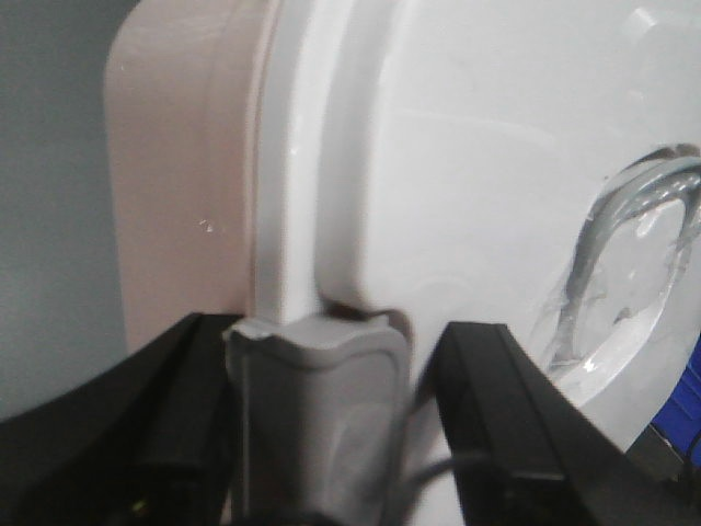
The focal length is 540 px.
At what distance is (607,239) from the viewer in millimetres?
151

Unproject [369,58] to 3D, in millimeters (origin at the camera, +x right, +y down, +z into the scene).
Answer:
(5, -27, 82)

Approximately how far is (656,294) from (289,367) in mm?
171

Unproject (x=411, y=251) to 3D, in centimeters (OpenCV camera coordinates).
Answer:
(1.3, 0.3, 9.8)

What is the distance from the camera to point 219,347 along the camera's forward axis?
3.74 inches

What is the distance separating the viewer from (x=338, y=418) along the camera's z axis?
0.296 feet

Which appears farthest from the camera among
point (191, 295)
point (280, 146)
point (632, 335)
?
point (632, 335)

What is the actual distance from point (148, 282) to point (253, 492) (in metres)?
0.056

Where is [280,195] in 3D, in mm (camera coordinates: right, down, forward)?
(-9, -6, 84)

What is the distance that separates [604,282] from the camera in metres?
0.161

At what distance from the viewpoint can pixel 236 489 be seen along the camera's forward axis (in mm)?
100

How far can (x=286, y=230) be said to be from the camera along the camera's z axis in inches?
3.48

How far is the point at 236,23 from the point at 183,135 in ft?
0.076

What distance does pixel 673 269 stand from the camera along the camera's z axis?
20.2cm

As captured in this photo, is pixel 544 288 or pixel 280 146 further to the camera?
pixel 544 288

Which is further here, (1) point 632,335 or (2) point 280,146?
(1) point 632,335

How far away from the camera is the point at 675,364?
0.264 metres

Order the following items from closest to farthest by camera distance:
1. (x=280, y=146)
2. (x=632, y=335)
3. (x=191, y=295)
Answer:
1. (x=280, y=146)
2. (x=191, y=295)
3. (x=632, y=335)

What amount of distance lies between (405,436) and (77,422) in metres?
0.063

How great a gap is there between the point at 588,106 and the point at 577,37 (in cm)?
1.7

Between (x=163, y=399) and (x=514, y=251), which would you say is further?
(x=514, y=251)

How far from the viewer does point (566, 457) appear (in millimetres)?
70
